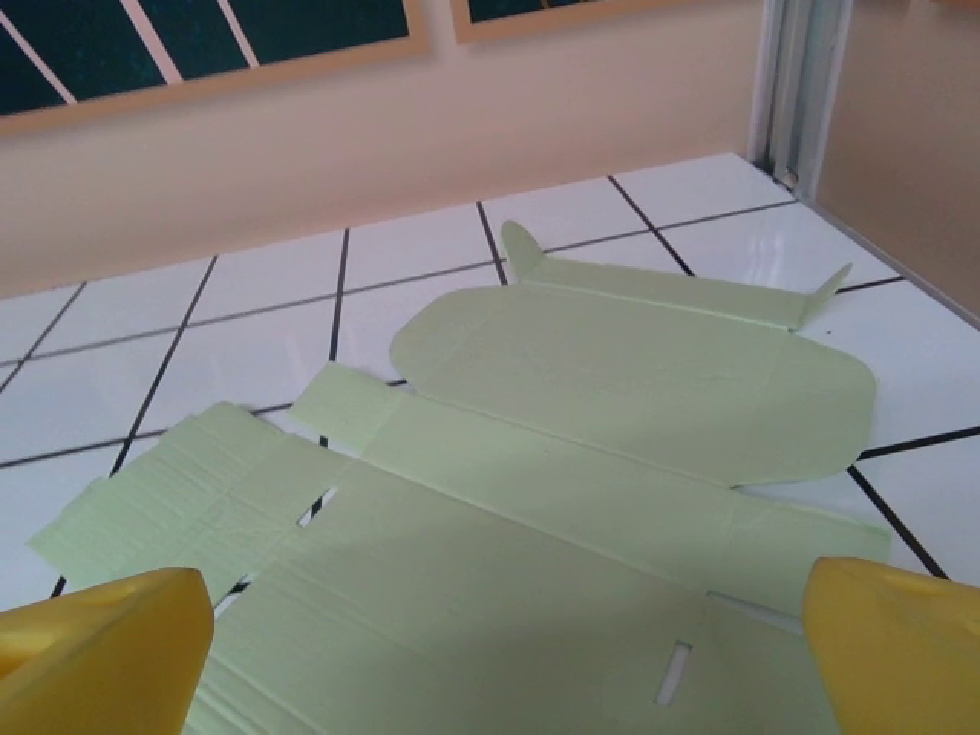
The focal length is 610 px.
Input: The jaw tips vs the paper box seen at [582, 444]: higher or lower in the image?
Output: lower
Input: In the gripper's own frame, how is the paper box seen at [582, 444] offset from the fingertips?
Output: 35 mm to the right, 64 mm down and 140 mm forward
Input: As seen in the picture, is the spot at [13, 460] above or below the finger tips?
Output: above
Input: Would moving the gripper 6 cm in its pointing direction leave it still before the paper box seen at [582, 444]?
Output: yes
